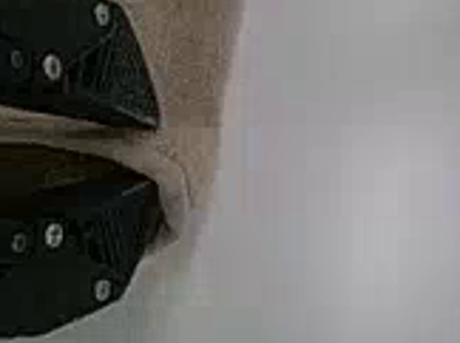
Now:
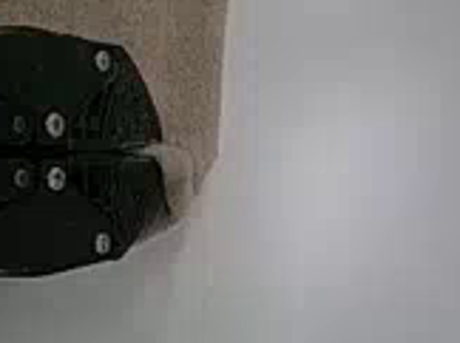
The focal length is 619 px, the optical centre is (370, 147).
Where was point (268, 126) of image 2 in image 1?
[292, 195]
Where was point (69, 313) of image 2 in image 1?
out of view
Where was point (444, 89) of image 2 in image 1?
out of view
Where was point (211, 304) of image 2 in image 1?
out of view
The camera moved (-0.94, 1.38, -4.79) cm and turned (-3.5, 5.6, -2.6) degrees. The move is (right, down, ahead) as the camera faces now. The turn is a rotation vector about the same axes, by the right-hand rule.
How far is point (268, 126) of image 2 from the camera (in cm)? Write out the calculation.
Match in image 1: (292, 195)
Lens distortion: small
Corrected for the turn = (292, 195) rotated by (3.5, -5.6, 2.6) degrees = (229, 153)
Disparity in x = 229 - 268 = -39 px
Pixels from centre = 229 - 370 = -141 px
Depth = (focal length · move right - pixels from centre · move ahead) / disparity = (619 · (-0.94) - (-141) · (-4.79)) / (-39) = (-581.86 - 675.39) / (-39) = -1257.25 / (-39) = 32.2 cm
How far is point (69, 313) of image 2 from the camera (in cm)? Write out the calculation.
Match in image 1: out of view, so can't triangulate
Estimated depth ≈ 21.4 cm
